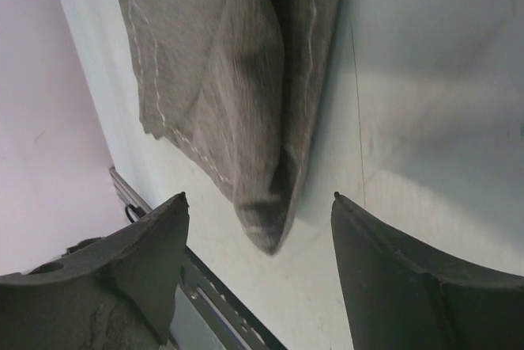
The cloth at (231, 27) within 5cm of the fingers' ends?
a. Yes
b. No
b

